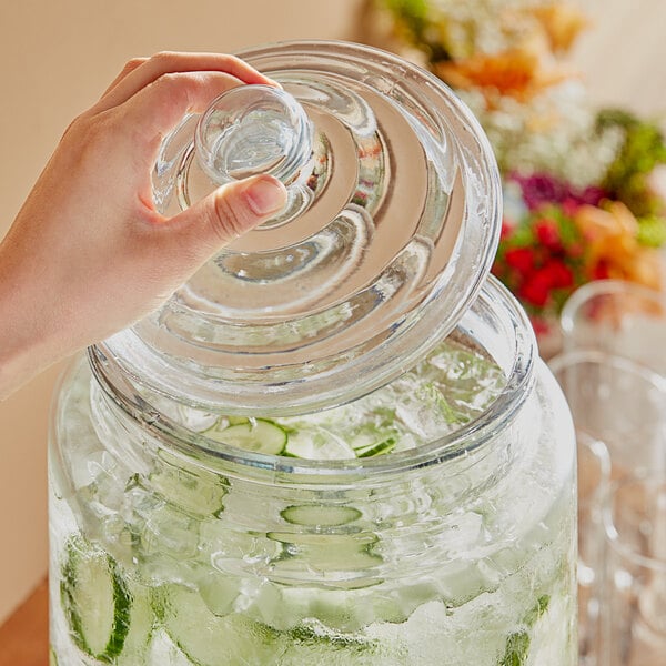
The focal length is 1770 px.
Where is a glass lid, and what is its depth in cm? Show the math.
Position in the image: (328, 241)
Opposite edges: (198, 404), (434, 78)
Apparent size = sqrt((434 - 198)**2 + (404 - 78)**2) = 402 px
Actual size ~ 15.8 cm
Distance = focal length * actual size / apparent size = 1770 * 15.8 / 402 = 69.6 cm
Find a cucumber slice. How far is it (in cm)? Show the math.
Position in the image: (94, 599)
Opposite edges: (79, 536), (109, 661)
Apparent size = sqrt((109 - 79)**2 + (661 - 536)**2) = 129 px
Actual size ~ 5.2 cm
Distance = focal length * actual size / apparent size = 1770 * 5.2 / 129 = 71.3 cm
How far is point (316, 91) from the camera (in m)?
0.725
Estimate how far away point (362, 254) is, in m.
0.698
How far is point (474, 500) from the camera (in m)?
0.712
